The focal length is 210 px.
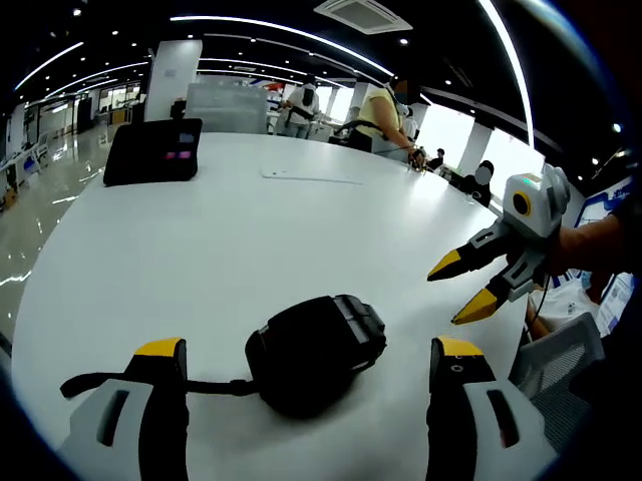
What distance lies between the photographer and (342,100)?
5515mm

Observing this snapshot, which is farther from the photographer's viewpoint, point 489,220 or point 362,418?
point 489,220

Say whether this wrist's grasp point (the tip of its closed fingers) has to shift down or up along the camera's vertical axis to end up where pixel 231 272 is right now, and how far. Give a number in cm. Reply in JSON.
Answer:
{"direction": "up", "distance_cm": 2.7}

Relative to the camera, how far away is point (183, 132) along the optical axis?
34.4cm

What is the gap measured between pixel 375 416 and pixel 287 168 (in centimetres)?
59.0

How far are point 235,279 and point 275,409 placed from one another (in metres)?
0.142

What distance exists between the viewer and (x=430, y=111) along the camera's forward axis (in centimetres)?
465.7

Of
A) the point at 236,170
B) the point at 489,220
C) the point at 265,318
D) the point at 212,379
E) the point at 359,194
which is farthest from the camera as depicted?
the point at 489,220

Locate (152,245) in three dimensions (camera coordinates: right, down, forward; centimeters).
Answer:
(-21.2, 0.1, 21.7)

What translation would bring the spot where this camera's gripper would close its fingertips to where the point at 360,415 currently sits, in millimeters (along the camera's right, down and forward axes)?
(34, 84, 16)

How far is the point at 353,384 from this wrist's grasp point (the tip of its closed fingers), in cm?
8.2

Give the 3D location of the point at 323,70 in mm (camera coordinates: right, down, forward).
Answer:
(243, -5344, 4885)

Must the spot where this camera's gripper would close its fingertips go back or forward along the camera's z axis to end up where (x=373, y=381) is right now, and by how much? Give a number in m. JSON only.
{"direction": "forward", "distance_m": 0.045}

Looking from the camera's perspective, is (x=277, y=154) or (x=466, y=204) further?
(x=466, y=204)

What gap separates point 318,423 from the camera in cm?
12.1

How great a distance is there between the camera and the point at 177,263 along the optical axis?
0.210 meters

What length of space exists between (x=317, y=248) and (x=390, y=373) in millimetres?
194

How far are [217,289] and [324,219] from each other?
0.232 meters

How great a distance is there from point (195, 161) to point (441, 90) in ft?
19.078

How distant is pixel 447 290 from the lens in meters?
0.301

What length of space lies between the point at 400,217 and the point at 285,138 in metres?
0.816

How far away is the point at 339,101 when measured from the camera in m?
5.575

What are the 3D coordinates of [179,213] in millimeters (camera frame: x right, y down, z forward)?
(-215, -48, 283)

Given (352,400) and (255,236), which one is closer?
(352,400)

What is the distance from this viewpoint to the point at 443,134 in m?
4.517

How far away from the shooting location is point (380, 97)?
119.1 centimetres

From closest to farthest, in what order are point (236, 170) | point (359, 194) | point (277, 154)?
point (236, 170) < point (359, 194) < point (277, 154)
